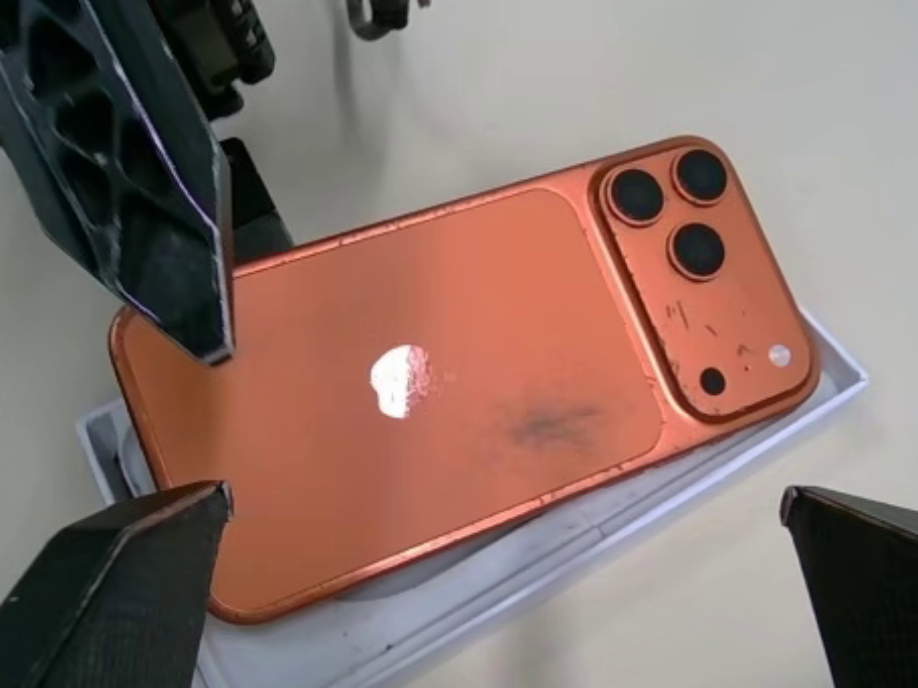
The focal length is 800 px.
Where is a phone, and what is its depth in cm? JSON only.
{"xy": [459, 366], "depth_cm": 18.3}
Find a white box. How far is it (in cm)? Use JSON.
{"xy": [275, 682], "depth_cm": 18.0}
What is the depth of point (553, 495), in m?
0.179
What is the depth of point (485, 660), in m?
0.182
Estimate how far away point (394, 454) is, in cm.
17.6
